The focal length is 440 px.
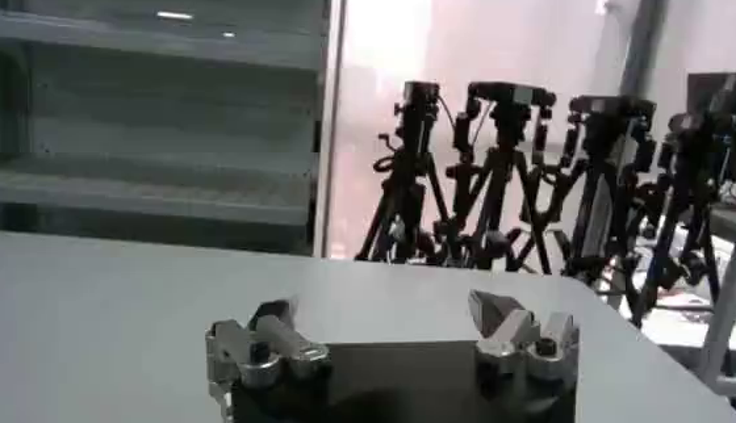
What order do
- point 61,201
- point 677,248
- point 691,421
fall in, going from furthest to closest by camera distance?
point 677,248, point 61,201, point 691,421

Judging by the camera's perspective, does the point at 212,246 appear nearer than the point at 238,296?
No

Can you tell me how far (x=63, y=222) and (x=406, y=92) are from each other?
114.5 centimetres

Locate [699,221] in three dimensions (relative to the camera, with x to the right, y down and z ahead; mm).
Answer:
(889, 27, 1134)

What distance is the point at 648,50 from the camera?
1535 millimetres

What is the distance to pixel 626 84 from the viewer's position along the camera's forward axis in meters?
1.581

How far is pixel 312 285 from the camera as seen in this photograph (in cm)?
52.1

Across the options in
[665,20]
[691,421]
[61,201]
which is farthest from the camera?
[665,20]

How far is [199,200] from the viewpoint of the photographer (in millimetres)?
1064

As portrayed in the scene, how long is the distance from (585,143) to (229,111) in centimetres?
105.7

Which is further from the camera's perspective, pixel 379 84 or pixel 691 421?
pixel 379 84

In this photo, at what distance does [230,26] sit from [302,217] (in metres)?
0.673

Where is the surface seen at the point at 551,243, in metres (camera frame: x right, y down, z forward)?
(0.614, 0.108, 1.441)

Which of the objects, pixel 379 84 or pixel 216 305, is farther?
pixel 379 84

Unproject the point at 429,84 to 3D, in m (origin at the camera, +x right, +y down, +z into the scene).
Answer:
(0.144, -0.299, 1.025)

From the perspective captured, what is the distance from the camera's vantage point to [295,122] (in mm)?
1356

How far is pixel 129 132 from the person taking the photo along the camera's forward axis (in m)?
1.350

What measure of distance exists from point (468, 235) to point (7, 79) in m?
1.406

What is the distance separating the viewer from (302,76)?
1327 mm

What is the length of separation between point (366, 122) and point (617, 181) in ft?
2.502

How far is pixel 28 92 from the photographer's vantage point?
131.5 cm

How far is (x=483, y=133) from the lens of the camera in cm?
126.3

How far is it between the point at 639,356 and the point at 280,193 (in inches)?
36.24
